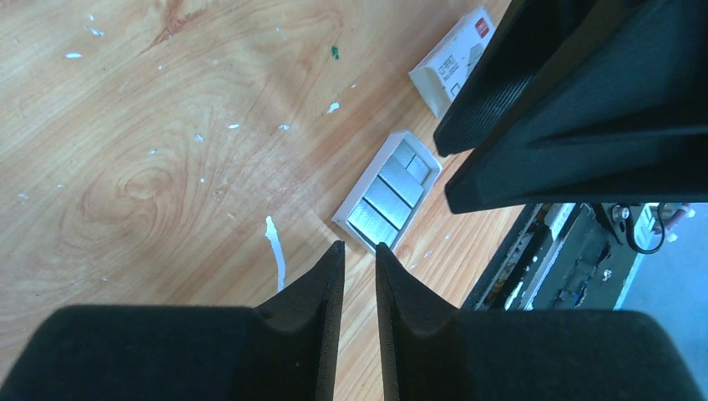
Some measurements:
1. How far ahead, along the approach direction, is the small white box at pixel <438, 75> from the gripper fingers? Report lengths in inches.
3 in
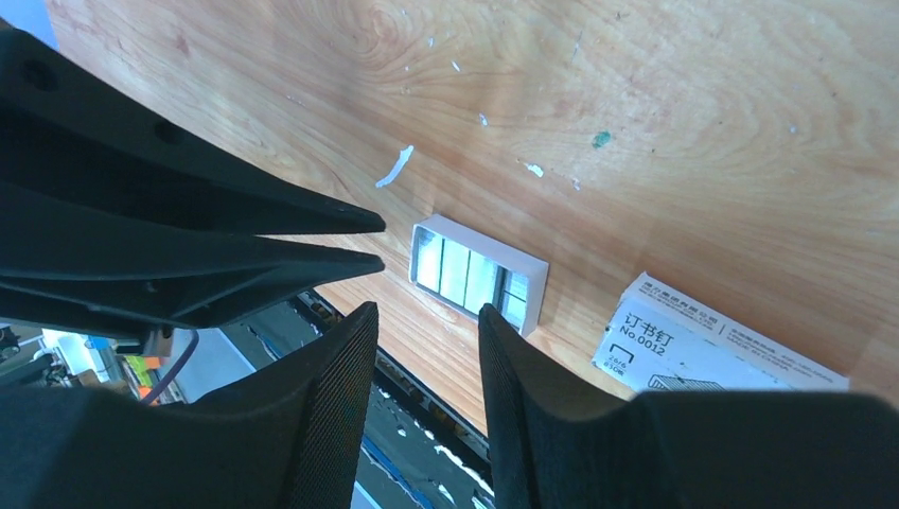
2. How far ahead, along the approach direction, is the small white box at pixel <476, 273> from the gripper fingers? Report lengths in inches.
1 in
